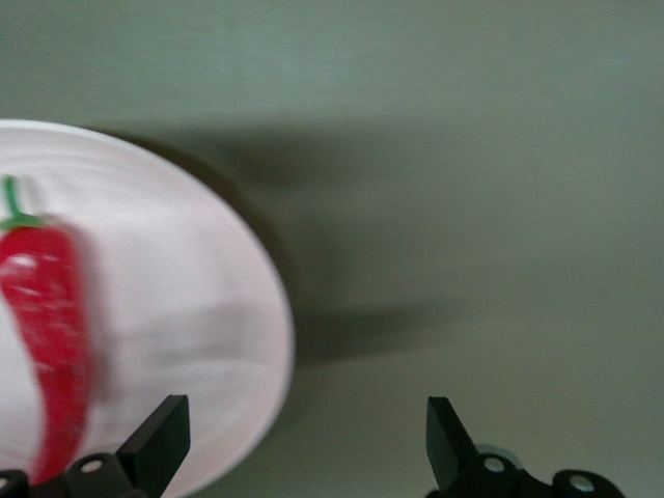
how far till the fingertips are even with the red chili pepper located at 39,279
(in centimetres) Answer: 1.5 cm
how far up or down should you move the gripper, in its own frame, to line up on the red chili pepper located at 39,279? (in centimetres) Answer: up 5.0 cm
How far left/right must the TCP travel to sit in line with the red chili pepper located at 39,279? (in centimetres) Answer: left 11.9 cm
